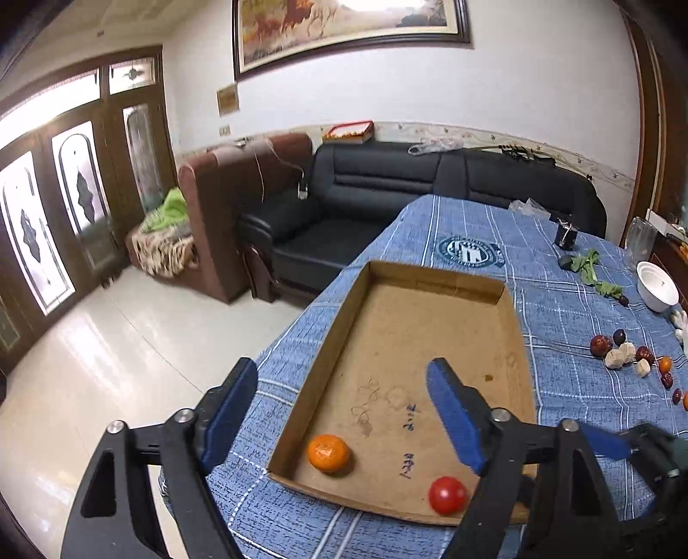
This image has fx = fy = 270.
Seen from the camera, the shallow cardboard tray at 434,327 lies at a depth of 30.9 centimeters.
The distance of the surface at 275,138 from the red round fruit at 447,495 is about 182.9 centimeters.
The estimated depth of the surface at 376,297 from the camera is 36.2 centimeters.
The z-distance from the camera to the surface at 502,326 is 29.9 centimeters.
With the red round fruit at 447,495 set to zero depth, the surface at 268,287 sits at 140.0 centimeters.
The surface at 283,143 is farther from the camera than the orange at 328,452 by 133.6 centimeters.
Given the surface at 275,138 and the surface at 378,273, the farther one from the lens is the surface at 275,138.
